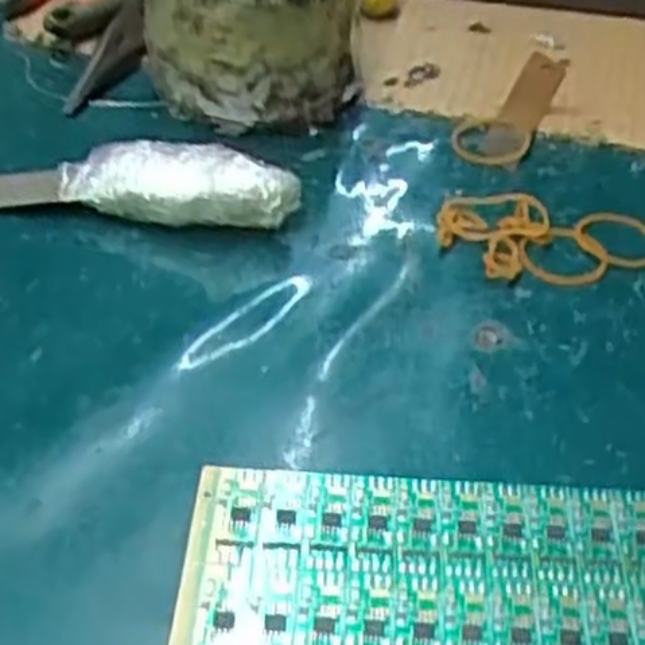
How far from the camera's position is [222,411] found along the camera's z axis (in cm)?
30.7

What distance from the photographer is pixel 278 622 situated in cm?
24.6

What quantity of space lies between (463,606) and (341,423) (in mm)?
71

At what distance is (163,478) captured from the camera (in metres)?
0.286

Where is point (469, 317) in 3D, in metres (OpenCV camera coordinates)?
(0.049, -0.002, 0.340)

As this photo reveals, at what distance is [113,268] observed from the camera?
1.160 feet

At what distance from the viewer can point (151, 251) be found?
0.369m

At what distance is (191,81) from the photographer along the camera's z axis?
416 millimetres

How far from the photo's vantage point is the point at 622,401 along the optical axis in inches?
12.25

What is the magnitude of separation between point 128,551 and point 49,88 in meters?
0.243

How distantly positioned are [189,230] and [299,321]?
0.057m

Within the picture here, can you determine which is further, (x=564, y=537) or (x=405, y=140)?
(x=405, y=140)

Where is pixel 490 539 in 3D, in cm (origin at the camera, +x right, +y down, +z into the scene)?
(4.4, 5.7, 26.7)

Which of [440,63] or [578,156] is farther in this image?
[440,63]

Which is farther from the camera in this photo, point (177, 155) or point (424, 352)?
point (177, 155)

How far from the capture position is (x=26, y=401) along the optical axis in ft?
1.002

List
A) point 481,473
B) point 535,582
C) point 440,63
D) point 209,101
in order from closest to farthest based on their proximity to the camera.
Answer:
point 535,582
point 481,473
point 209,101
point 440,63

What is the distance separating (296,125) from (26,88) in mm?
115

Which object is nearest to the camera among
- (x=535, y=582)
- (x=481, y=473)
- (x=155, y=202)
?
(x=535, y=582)

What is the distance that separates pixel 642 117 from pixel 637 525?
40.2 centimetres

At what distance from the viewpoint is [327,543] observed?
26.6cm

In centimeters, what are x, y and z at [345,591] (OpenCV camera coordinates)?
(0.6, 6.7, 25.5)
